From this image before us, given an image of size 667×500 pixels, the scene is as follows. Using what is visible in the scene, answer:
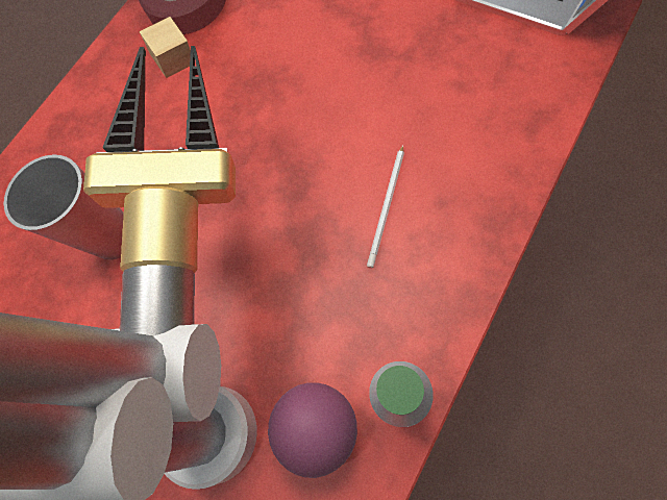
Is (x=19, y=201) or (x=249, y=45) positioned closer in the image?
(x=19, y=201)

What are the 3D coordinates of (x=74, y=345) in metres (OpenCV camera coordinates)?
(-0.120, 0.044, 0.220)

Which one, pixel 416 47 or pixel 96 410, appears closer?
pixel 96 410

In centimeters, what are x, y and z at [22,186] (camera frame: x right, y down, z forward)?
(-28.5, -5.8, 43.5)

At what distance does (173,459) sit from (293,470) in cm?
9.4

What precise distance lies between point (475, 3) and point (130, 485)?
22.71 inches

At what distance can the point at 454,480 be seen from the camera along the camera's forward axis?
3.930 ft

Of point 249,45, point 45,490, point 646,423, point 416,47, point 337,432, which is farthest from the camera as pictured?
point 646,423

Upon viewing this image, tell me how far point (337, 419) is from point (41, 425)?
214 millimetres

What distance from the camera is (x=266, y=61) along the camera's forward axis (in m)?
0.576

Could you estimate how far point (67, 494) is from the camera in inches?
9.25

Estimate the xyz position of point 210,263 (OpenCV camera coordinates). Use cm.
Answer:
(-12.8, 1.4, 49.4)

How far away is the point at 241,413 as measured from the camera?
40.4 cm

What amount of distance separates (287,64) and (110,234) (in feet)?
0.930

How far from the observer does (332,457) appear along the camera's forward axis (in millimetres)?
358

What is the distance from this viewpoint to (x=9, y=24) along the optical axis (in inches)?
80.06

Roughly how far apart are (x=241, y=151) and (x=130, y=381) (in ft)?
1.099

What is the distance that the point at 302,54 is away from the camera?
57.1cm

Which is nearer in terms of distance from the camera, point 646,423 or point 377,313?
point 377,313

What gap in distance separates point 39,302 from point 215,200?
27.7 centimetres

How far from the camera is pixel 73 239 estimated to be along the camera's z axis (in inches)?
17.29

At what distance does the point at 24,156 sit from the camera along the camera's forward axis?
1.902 feet

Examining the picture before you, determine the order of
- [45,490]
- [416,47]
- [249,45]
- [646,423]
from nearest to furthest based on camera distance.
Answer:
[45,490], [416,47], [249,45], [646,423]
